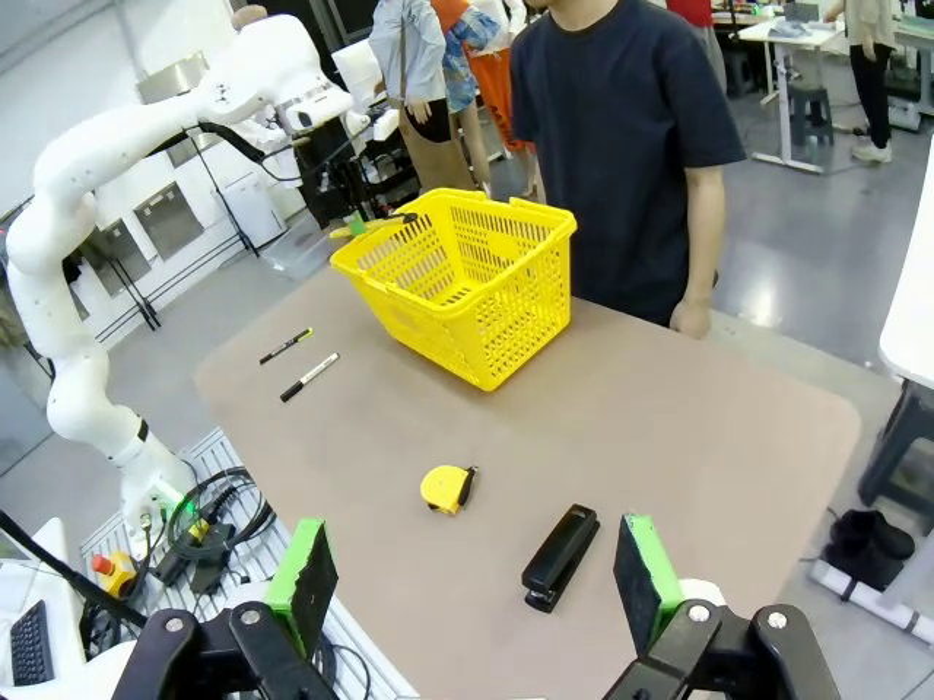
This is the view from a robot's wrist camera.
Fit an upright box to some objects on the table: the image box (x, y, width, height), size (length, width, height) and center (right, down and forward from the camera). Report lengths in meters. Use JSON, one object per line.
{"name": "black stapler", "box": [522, 505, 78, 107], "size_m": [0.114, 0.037, 0.047], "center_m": [0.102, 0.221, 0.523]}

